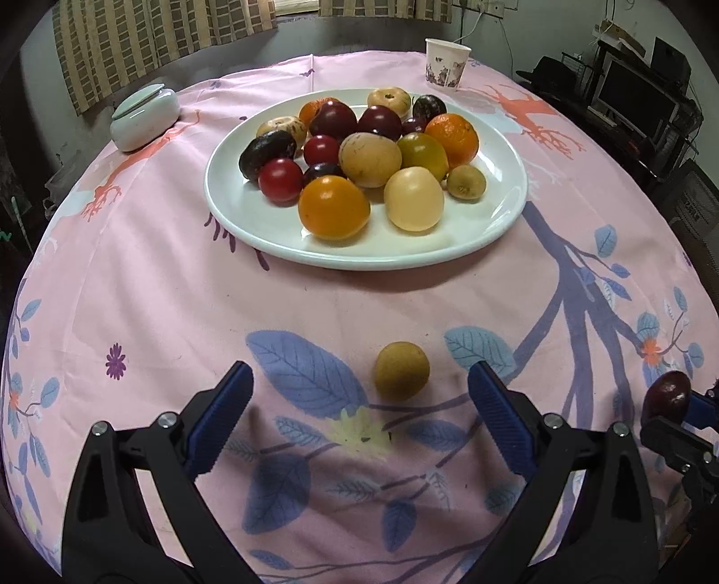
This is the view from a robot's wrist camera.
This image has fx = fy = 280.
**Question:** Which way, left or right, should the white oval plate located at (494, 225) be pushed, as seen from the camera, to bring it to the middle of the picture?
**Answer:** Left.

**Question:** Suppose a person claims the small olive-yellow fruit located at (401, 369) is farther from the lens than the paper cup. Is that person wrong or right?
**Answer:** Wrong.

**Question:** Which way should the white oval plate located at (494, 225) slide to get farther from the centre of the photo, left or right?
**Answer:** Right.

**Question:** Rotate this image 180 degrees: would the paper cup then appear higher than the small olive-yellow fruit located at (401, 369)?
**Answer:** No.

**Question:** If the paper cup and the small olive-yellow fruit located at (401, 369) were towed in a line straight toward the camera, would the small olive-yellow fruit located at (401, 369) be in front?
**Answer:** Yes.

